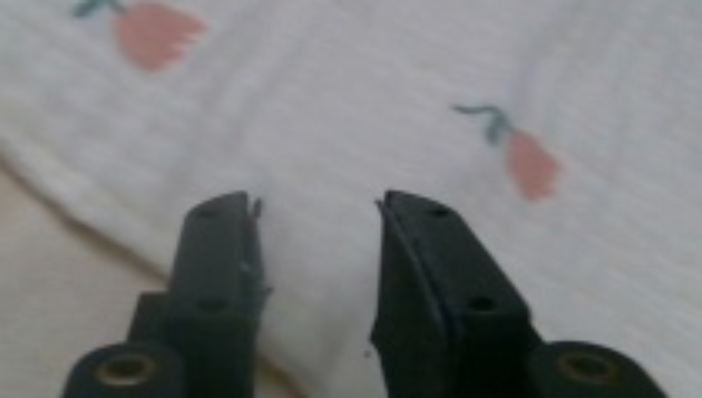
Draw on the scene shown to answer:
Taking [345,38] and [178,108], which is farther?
[345,38]

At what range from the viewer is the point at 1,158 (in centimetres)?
12.0

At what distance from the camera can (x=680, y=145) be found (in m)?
0.182

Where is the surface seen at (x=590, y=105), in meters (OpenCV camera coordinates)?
(0.054, -0.022, 0.177)

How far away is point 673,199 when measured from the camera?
0.566 feet

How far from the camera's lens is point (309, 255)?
13.3 centimetres

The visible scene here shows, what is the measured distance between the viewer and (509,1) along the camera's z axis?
0.605 feet

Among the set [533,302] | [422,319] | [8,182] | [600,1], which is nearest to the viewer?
[422,319]

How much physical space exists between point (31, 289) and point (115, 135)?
0.033 metres

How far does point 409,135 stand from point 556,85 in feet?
0.143

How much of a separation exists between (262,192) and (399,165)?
3.0cm

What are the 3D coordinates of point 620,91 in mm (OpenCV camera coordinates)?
(63, -25, 183)

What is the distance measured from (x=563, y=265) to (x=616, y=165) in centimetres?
3.2

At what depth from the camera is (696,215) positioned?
0.173 meters

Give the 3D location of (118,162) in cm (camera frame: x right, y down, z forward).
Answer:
(-4.2, -0.7, 12.8)

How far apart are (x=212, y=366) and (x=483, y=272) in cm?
3.2

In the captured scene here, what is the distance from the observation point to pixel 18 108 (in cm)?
12.5

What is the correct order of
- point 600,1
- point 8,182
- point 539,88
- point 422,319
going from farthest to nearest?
point 600,1 → point 539,88 → point 8,182 → point 422,319

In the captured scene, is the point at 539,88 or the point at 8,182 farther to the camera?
the point at 539,88

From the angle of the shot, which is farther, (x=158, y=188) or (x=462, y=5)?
(x=462, y=5)

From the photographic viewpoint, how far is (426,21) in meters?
0.171

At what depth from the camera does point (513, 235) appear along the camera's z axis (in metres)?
0.152
